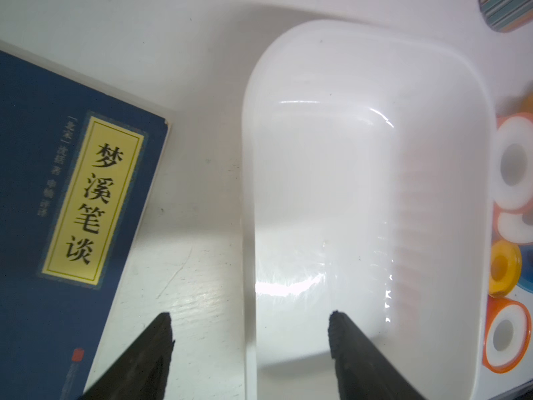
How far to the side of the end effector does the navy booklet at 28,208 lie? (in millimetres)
left by 131
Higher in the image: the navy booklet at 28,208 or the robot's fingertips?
the navy booklet at 28,208
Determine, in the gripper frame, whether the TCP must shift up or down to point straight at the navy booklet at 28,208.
up
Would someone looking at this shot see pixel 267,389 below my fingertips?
yes
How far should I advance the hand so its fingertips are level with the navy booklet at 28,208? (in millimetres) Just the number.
49
